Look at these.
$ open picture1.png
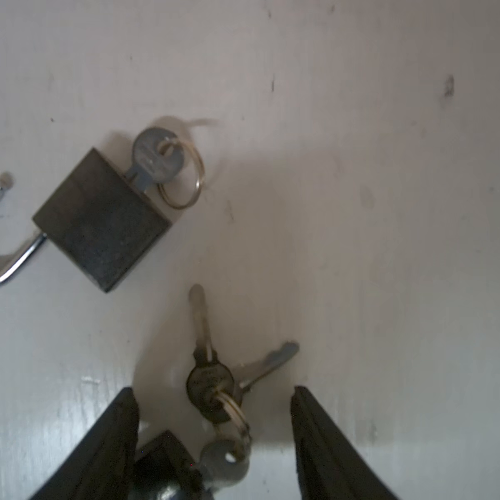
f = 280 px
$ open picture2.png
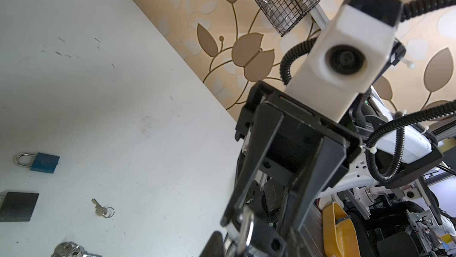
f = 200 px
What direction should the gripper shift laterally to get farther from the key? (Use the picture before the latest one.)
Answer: Right.
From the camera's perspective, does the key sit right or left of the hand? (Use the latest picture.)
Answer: Left.
